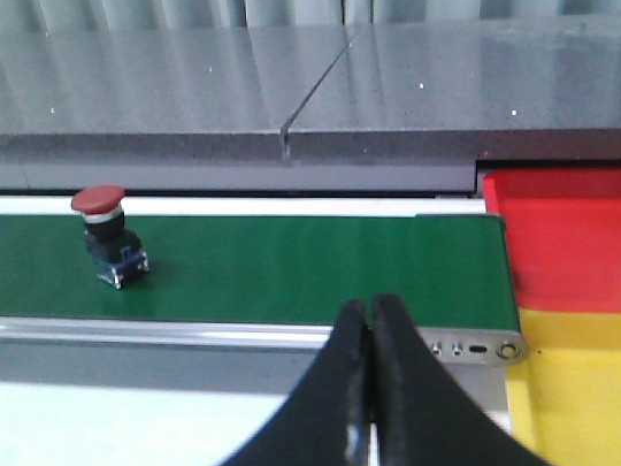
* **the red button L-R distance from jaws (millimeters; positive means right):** -207
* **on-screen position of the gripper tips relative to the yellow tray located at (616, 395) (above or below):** above
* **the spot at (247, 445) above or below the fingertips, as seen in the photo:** below
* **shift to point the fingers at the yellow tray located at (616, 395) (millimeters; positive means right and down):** [+175, +211]
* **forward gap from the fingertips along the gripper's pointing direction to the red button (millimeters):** 305
